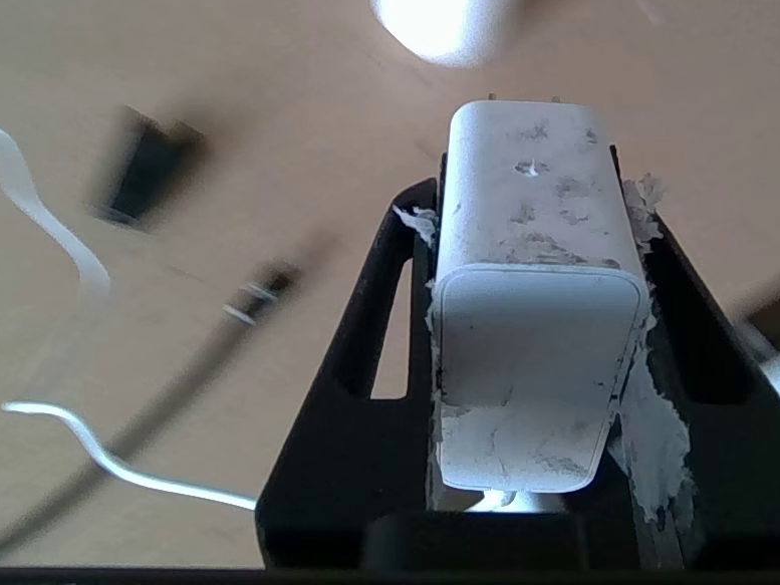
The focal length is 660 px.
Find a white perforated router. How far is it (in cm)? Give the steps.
Position in the image: (539, 312)
Endpoints: (432, 293), (648, 301)
Size in the image = √((648 − 432)² + (301 − 293)²) = 216 px
Real size ≈ 2.9 cm
Distance = focal length × real size ÷ size in the image = 660 × 2.9 ÷ 216 = 8.9 cm
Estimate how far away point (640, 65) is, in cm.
41.9
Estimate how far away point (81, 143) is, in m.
0.353
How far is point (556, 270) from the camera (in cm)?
8.6
